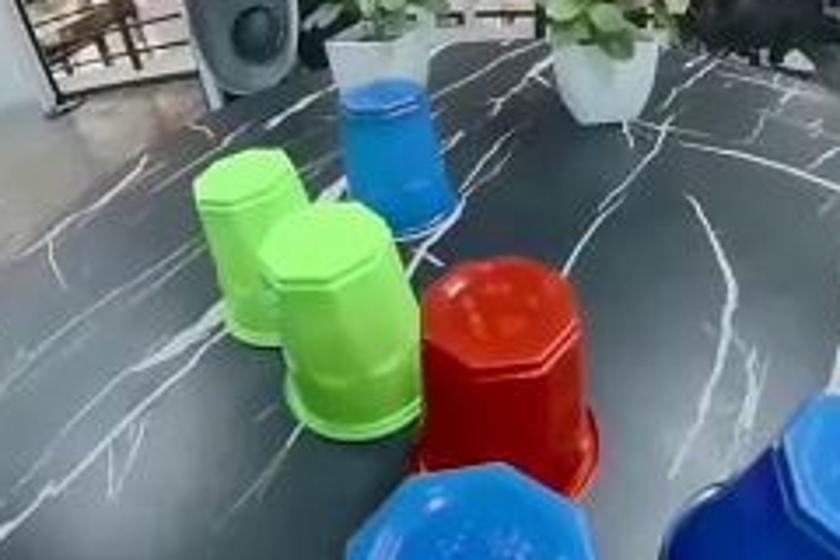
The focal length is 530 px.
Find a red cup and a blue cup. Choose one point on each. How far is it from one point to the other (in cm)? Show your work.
Red cup: pixel (505, 386), depth ≈ 14.3 cm
Blue cup: pixel (390, 145), depth ≈ 28.3 cm
Offset in the image plane ≈ 12.6 cm
Depth offset = 28.3 − 14.3 = 14.0 cm
Distance = √(offset in the image plane² + depth offset²) = √(12.6² + 14.0²) = 18.8 cm
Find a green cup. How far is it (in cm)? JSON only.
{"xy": [334, 274], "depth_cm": 17.4}
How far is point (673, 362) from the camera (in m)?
0.233
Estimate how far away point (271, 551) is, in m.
0.181
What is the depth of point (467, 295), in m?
0.160
